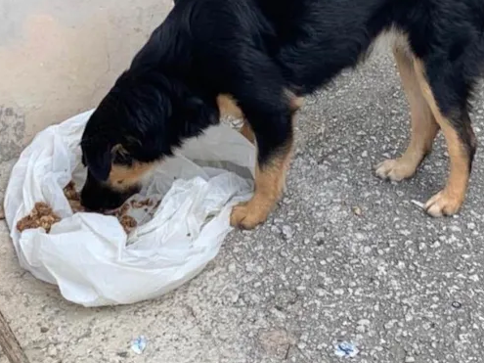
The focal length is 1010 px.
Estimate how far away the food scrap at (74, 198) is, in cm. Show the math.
Edges: (67, 183), (81, 212)
Physical span ~ 10.7 cm
Apparent span = sqrt((81 - 67)**2 + (212 - 183)**2) = 32 px
Depth = focal length * physical span / apparent span = 1010 * 10.7 / 32 = 337.7 cm
